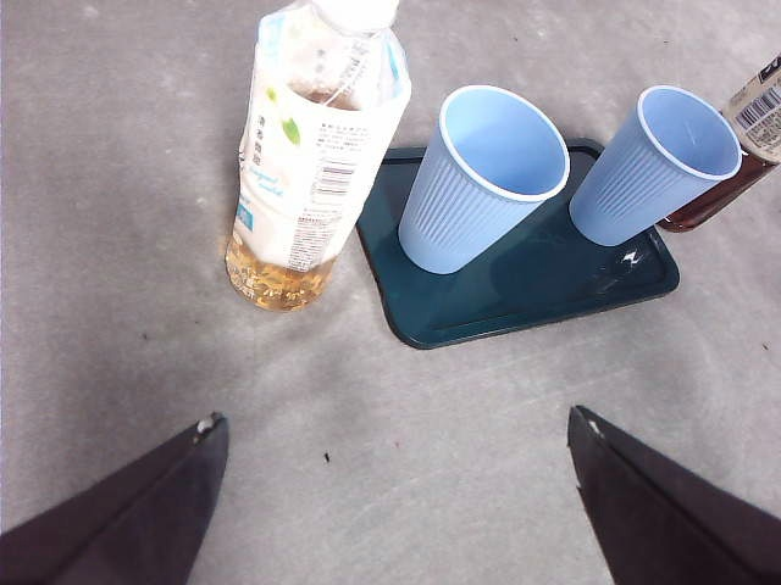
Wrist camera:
Looking down the gripper's axis, how far ahead of the tips is the label near 310,155?
120 mm.
by how far is the label near 310,155 above or below the gripper axis in the wrist cam image
Up 46 mm.
Project the fingertip-to-tray near 543,274 vector onto the approach axis: how long is it?
288 mm.
Looking at the gripper, is the tray near 543,274 off to its left or its right?
Right.
Which way must you shift to be aligned with the label near 310,155: left or right?
Left.
